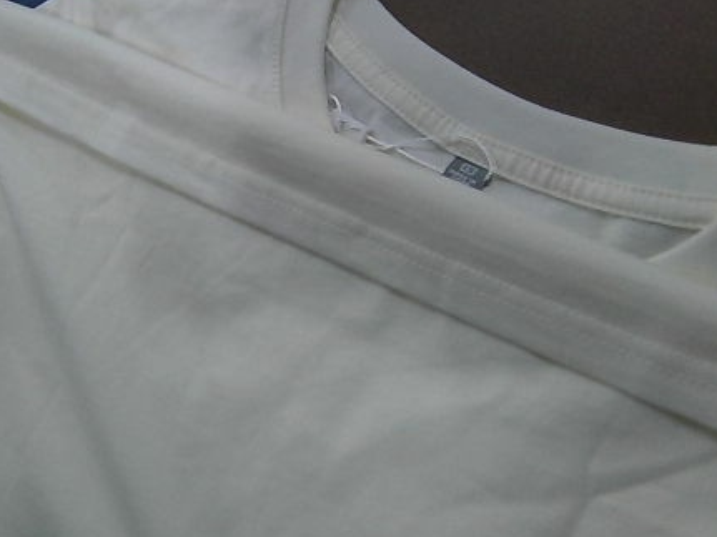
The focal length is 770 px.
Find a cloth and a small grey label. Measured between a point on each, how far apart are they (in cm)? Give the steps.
Cloth: pixel (198, 358), depth ≈ 32.3 cm
Small grey label: pixel (461, 170), depth ≈ 28.5 cm
Offset in the image plane ≈ 12.6 cm
Depth offset = 32.3 − 28.5 = 3.8 cm
Total distance = √(offset in the image plane² + depth offset²) = √(12.6² + 3.8²) = 13.2 cm
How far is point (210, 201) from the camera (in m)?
0.32
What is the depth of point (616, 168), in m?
0.26
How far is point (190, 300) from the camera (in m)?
0.33
